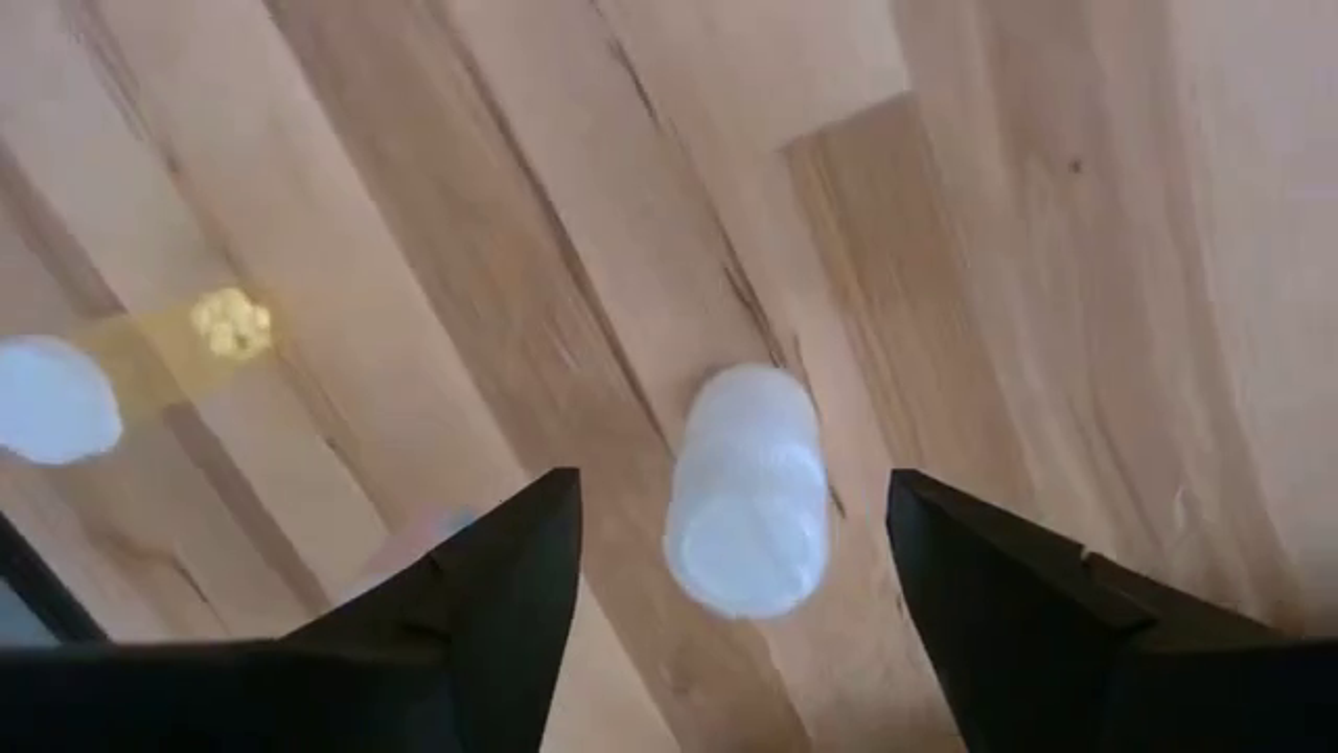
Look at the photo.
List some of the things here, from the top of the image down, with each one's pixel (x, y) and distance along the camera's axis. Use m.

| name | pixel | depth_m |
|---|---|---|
| yellow translucent pill bottle | [72, 398] | 0.137 |
| white bottle | [747, 534] | 0.126 |

